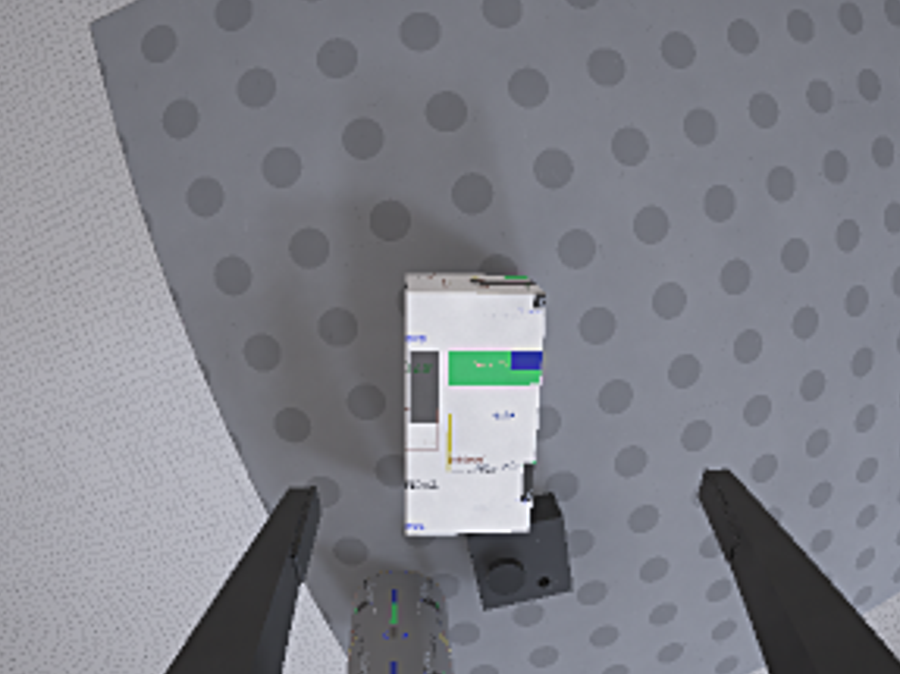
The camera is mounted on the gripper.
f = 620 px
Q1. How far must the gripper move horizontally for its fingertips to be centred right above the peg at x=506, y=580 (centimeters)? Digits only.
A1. 16.3

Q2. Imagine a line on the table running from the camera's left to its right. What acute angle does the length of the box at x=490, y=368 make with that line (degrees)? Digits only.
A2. 89

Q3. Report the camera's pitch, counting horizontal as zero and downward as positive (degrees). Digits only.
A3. 75

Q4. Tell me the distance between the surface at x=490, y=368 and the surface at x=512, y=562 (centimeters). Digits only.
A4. 13.8

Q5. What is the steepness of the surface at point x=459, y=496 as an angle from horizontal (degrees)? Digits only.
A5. 0

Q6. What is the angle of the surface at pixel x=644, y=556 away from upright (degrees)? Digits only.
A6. 90

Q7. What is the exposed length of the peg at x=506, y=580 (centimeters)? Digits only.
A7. 0.8

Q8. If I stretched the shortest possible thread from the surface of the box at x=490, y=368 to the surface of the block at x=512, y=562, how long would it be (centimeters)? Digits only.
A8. 1.1

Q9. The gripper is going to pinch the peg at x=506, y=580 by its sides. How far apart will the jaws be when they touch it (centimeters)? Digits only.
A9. 2.5

